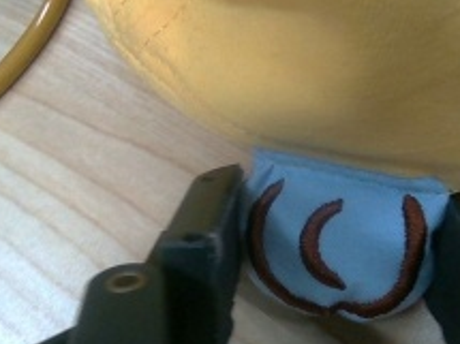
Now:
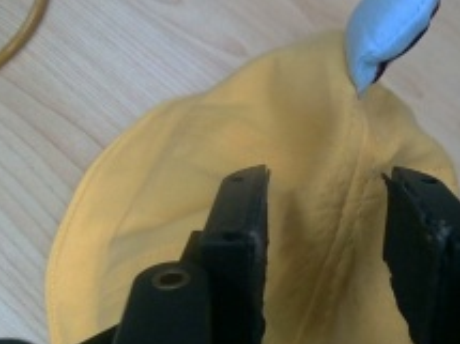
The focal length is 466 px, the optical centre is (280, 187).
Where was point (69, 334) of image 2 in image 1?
out of view
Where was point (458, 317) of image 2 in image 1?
on the gripper
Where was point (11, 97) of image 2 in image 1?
[44, 129]
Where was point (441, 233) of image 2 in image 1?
on the gripper
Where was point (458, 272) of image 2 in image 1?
on the gripper
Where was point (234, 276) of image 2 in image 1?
on the gripper
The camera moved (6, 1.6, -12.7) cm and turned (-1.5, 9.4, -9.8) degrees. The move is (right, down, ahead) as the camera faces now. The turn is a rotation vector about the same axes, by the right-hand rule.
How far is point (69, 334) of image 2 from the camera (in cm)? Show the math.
In image 1: out of view, so can't triangulate
Depth by eye ≈ 20.3 cm
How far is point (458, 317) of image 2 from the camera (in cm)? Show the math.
In image 1: it moves with the camera, so can't triangulate
Depth by eye ≈ 7.7 cm
